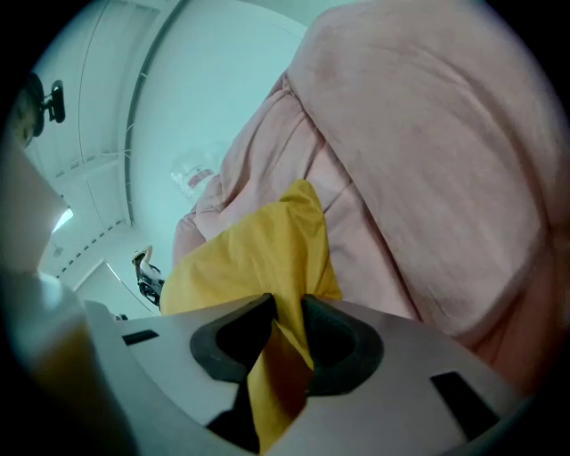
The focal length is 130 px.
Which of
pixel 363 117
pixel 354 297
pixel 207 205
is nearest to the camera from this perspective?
pixel 363 117

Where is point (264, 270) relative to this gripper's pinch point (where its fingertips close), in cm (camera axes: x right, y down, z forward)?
(-1.2, -1.8, 0.5)

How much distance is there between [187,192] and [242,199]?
76.8 cm

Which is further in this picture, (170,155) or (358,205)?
(170,155)

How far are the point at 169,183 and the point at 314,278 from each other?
3.650 feet

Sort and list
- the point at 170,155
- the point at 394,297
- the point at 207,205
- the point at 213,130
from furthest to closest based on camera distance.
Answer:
the point at 170,155
the point at 213,130
the point at 207,205
the point at 394,297

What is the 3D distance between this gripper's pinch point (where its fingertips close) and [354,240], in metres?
0.095

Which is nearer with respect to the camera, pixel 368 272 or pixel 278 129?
pixel 368 272

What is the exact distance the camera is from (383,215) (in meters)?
0.100

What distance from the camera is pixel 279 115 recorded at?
0.161 m

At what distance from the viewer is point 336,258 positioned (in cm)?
14.7

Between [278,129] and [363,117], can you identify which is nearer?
[363,117]

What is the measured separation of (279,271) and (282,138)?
171 millimetres

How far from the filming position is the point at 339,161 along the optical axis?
0.144m

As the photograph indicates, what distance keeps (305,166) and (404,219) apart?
5.22 inches

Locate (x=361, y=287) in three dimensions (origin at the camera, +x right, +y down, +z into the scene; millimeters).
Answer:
(79, 61, 125)

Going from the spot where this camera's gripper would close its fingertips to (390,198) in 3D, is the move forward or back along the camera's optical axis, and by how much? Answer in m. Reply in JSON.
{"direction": "back", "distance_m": 0.023}

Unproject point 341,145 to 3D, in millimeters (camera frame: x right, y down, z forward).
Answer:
(54, -83, 116)

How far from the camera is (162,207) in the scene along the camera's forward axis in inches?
34.23

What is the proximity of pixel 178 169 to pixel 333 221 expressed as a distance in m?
0.995

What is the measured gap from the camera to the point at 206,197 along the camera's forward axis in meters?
0.271

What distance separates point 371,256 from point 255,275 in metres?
0.117

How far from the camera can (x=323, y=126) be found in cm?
12.7

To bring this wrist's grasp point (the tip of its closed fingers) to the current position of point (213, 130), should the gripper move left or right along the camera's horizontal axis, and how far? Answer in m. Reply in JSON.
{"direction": "left", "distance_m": 0.531}

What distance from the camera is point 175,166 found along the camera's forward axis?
68.3 cm

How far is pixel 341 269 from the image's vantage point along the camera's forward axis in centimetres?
14.1

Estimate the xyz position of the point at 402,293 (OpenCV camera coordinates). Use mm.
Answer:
(113, 63, 100)
